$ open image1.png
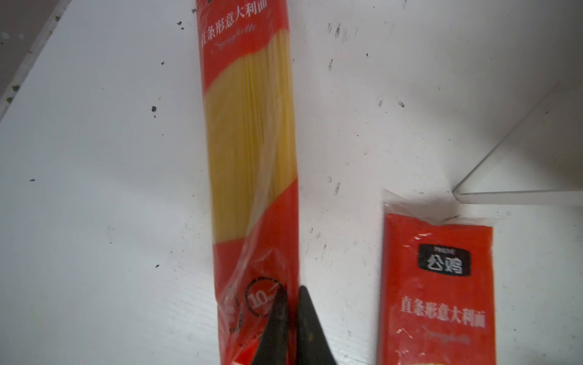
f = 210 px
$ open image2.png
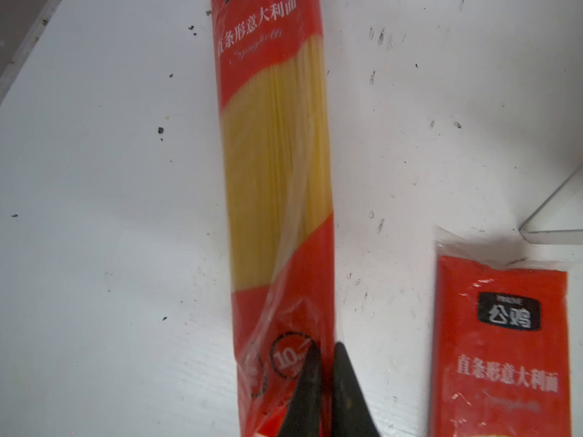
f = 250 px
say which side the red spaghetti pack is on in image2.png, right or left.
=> right
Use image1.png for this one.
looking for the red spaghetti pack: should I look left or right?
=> right
